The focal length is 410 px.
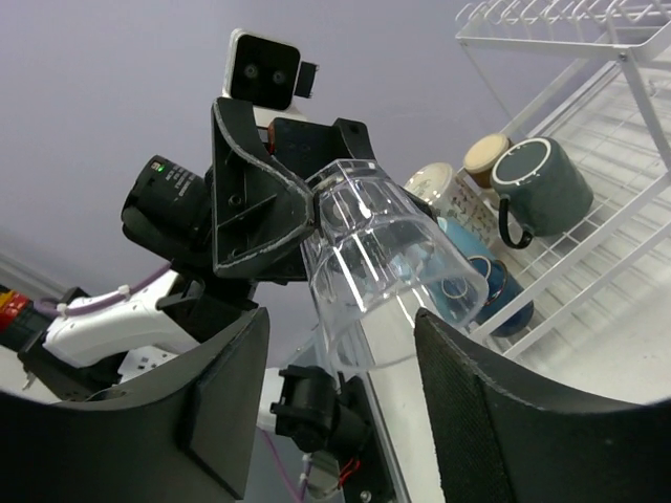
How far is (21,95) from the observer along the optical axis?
0.551 metres

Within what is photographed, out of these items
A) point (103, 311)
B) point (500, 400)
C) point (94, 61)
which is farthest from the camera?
point (94, 61)

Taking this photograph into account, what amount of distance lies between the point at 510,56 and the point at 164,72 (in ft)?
1.690

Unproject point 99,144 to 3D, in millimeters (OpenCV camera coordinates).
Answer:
(-357, -166, 596)

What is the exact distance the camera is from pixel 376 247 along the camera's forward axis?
0.157 meters

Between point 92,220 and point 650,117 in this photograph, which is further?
point 92,220

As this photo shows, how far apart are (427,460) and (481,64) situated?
56.9 centimetres

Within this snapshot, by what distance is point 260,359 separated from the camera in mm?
131

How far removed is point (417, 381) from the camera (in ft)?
1.855

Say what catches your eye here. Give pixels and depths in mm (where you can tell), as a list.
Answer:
- rack tray (613, 224): 370 mm
- light blue cup (454, 236)
- grey mug (540, 183): 445 mm
- tan cup (484, 154): 536 mm

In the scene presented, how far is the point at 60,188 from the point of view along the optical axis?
0.617m

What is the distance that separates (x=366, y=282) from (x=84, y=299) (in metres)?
0.412

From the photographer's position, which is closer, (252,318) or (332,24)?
(252,318)

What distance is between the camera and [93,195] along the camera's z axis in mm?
630

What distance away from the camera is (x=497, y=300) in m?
0.413

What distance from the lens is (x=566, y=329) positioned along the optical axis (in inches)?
17.86

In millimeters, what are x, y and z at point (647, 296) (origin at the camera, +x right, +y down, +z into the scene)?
(307, 39, 412)

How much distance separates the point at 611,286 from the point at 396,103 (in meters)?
0.395
